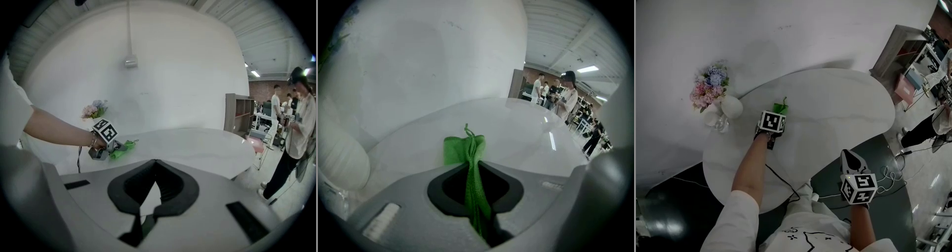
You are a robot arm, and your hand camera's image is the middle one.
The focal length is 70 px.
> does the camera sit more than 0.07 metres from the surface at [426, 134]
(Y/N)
Y
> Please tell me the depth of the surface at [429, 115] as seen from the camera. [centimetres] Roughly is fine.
Maybe 23 centimetres.
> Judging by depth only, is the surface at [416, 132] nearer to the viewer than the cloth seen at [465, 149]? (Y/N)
N
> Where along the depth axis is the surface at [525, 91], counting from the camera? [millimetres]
I'd estimate 2725 millimetres.
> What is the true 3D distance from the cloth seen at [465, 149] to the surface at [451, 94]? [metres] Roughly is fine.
Roughly 0.24 metres.
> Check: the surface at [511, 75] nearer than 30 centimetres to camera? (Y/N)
N
